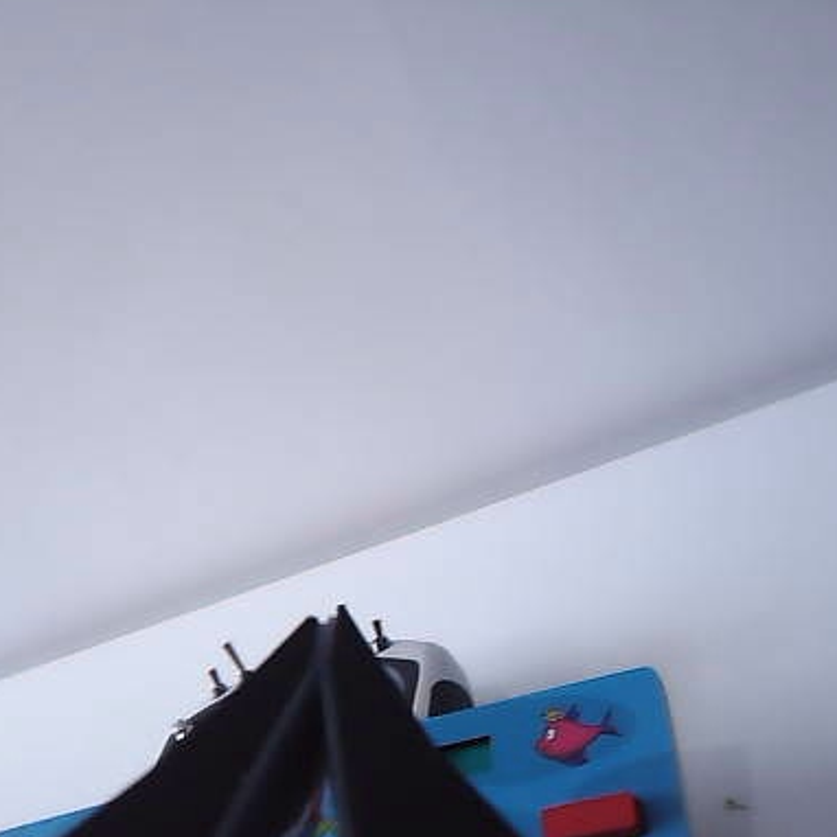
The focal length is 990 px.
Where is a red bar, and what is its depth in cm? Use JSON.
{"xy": [592, 820], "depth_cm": 32.7}
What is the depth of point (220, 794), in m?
0.09
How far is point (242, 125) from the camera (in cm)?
56.3
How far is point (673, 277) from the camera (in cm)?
59.1
